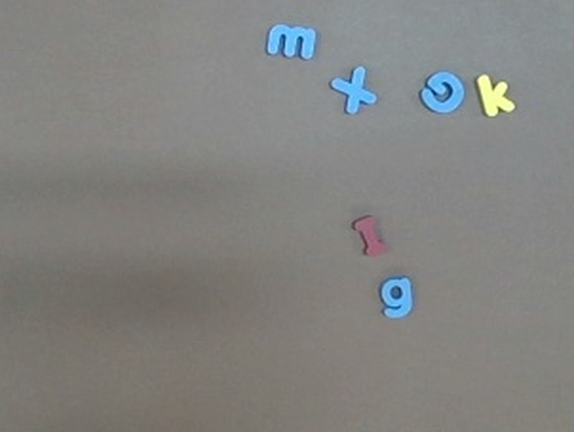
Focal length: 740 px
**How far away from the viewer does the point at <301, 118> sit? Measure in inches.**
23.6

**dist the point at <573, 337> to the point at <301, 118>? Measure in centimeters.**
29.1

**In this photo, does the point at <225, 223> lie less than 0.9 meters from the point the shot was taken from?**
Yep.

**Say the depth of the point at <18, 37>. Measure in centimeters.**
58.6

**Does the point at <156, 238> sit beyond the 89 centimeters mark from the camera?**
Nope.

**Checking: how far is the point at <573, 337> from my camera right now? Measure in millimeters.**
630

